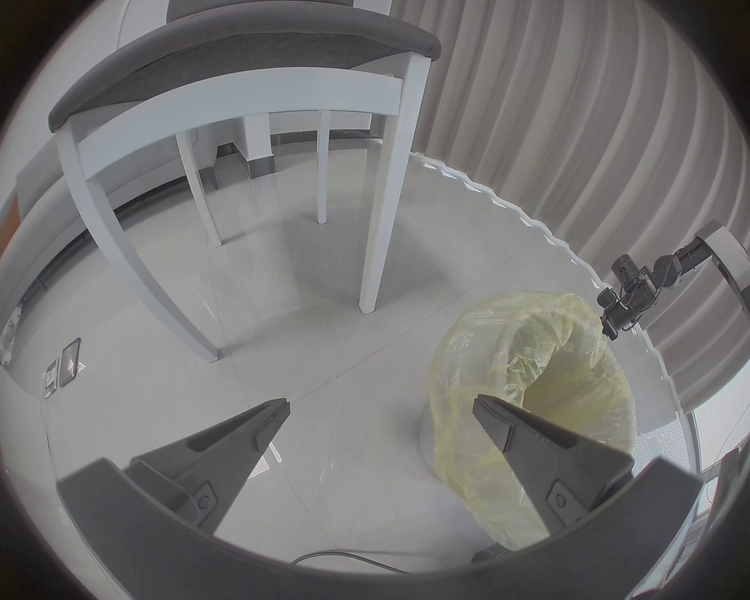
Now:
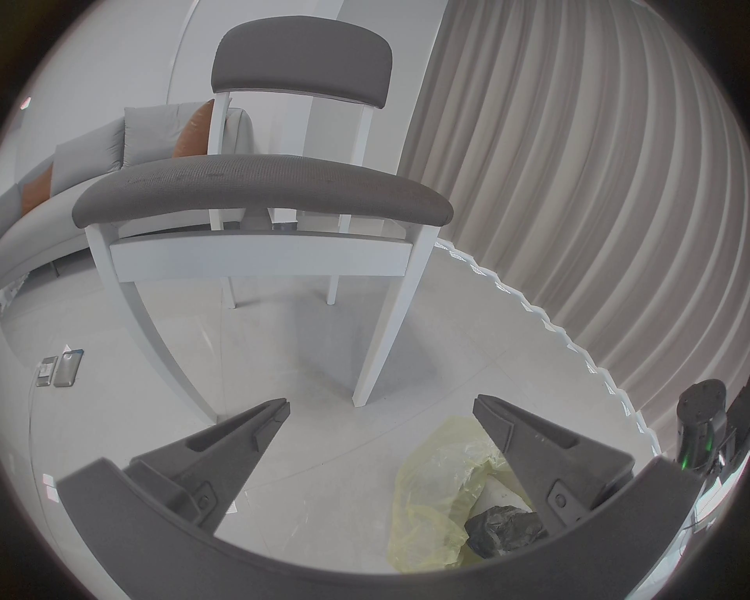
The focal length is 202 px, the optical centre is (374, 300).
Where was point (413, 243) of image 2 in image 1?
[402, 78]
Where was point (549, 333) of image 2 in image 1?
[551, 247]
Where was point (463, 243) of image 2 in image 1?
[454, 160]
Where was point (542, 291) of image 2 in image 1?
[541, 205]
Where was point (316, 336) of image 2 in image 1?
[311, 253]
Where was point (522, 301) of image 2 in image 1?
[520, 216]
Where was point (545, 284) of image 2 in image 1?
[544, 197]
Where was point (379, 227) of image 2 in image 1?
[362, 153]
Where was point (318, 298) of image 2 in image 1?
[307, 219]
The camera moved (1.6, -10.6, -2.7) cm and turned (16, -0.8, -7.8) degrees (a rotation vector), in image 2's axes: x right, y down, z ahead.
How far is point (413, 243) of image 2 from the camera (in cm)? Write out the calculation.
Match in image 1: (402, 78)
Lens distortion: too large to triangulate
Depth by eye ≈ 21.7 cm
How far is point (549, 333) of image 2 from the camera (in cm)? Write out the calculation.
Match in image 1: (551, 247)
Lens distortion: too large to triangulate
Depth by eye ≈ 93.0 cm
